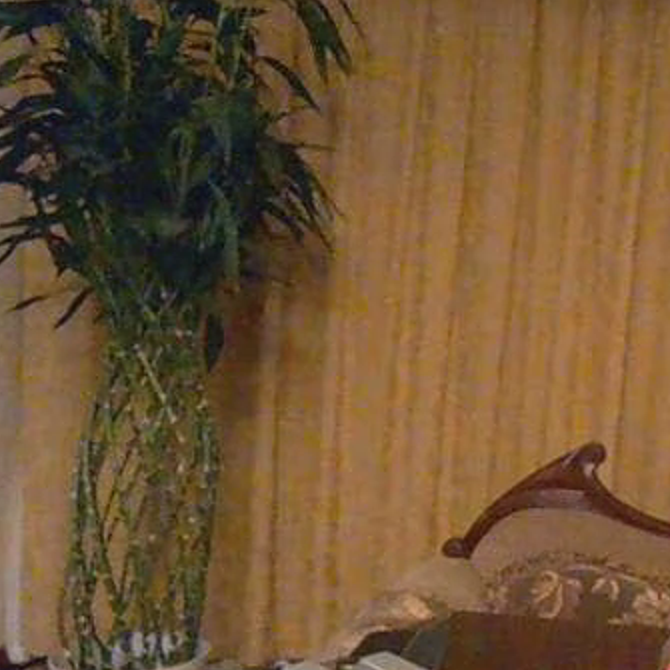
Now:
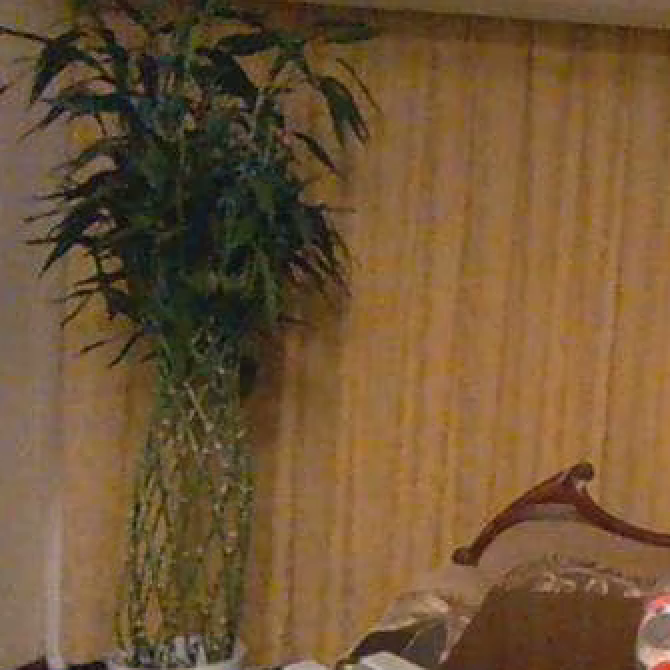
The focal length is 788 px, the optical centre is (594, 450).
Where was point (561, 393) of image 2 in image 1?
[570, 364]
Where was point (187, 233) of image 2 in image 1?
[133, 169]
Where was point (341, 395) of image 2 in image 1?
[326, 364]
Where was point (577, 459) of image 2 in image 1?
[587, 439]
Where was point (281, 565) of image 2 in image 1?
[260, 551]
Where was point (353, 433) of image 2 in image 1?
[339, 406]
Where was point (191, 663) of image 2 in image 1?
[145, 664]
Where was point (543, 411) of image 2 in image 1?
[550, 384]
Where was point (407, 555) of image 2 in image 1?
[398, 542]
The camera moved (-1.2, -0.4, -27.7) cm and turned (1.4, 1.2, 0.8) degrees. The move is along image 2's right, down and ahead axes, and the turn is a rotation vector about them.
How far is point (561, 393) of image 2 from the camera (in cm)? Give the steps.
In image 1: (570, 364)
Lens distortion: small
Without the rotation = (570, 364) rotated by (-1.4, -1.2, -0.8) degrees = (552, 384)
Disparity in x = 552 − 561 = -9 px, too small to triangulate
Depth ≈ 266.8 cm
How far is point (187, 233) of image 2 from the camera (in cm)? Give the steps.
In image 1: (133, 169)
Lens distortion: small
Without the rotation = (133, 169) rotated by (-1.4, -1.2, -0.8) degrees = (111, 194)
Disparity in x = 111 − 187 = -76 px
Pixels from centre = 111 − 594 = -483 px
Depth = (focal length × move right − pixels from centre × move ahead) ÷ disparity = (788 × (-1.2) − (-483) × (-27.7)) ÷ (-76) = (-945.6 − 13379.1) ÷ (-76) = -14324.7 ÷ (-76) = 188.5 cm
